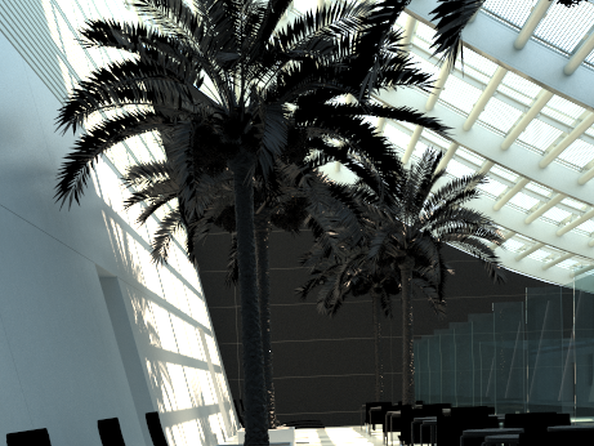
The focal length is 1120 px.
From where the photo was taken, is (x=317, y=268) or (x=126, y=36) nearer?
(x=126, y=36)

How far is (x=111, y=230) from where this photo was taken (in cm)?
1921

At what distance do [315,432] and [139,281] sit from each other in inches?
564

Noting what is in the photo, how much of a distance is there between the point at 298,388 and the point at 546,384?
22.7m

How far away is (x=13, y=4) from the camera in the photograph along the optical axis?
16.0 m

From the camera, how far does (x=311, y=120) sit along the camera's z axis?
14357 millimetres

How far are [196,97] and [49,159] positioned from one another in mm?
25038

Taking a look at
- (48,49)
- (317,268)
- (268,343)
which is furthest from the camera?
(317,268)

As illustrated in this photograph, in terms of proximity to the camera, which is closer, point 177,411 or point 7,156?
point 7,156

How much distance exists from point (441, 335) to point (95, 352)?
49.1ft

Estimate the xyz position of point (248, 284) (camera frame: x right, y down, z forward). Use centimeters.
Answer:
(-61, 75, 1428)

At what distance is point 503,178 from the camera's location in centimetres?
2982

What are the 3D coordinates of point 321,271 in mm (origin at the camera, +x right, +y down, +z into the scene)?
(571, 1117, 26862)

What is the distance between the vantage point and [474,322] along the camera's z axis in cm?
2213

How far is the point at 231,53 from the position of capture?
12.8 metres

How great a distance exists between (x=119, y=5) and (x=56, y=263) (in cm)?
2475

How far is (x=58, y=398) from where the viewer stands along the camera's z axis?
11123 mm

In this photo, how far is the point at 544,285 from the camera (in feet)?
128

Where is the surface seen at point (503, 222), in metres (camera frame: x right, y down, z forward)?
(5.78, 0.01, 32.62)

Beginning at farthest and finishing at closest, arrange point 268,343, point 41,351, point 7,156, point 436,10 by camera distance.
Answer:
point 268,343, point 7,156, point 41,351, point 436,10

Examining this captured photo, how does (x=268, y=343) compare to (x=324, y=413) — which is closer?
(x=268, y=343)

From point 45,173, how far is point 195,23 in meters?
2.67

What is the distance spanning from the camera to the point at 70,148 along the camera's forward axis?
1723cm
